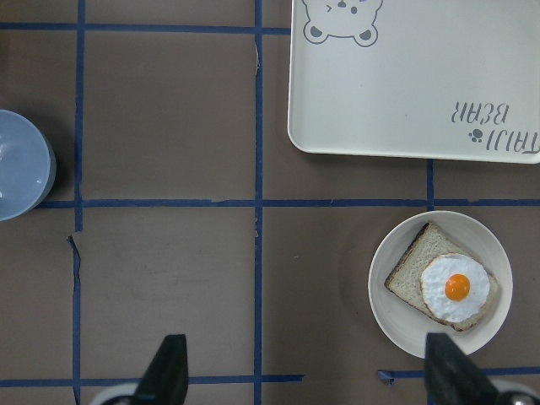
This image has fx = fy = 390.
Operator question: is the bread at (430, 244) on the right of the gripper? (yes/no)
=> Yes
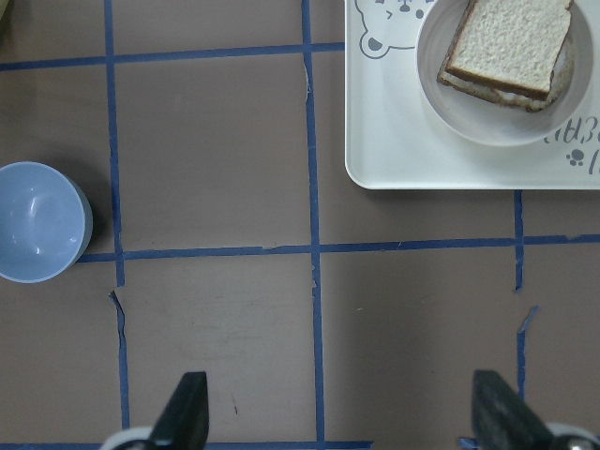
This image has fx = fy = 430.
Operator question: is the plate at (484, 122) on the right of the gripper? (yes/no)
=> Yes
